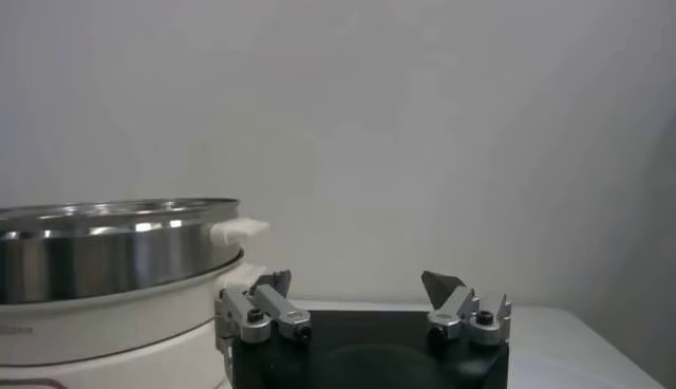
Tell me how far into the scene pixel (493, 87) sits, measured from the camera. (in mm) 641 millimetres
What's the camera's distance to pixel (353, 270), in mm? 711 millimetres
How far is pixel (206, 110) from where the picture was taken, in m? 0.735 metres
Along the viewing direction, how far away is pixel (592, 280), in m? 0.648 metres
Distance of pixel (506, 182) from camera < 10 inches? Nope
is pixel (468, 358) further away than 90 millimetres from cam Yep
